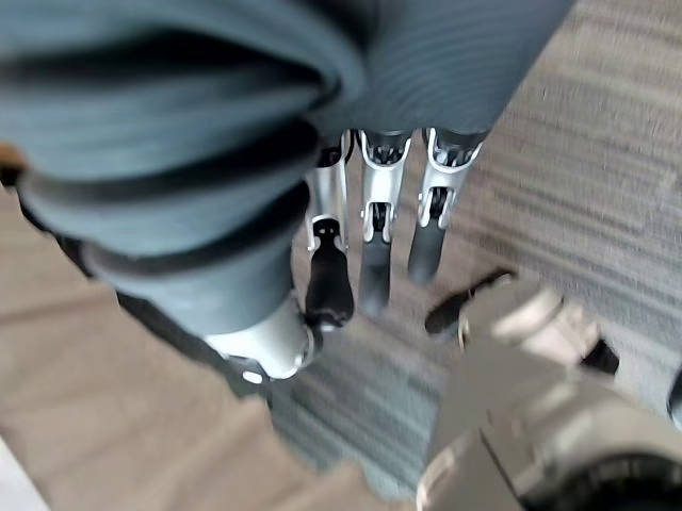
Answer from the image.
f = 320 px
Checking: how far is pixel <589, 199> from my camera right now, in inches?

I'd say 20.4 inches.

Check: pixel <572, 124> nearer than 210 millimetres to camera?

no

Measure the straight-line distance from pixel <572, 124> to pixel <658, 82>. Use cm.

11.5 centimetres

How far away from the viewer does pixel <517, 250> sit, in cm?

Roughly 57.7 centimetres from the viewpoint.

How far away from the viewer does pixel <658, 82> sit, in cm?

Somewhere near 45.2 centimetres.

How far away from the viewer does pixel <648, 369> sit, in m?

Approximately 0.522 metres.

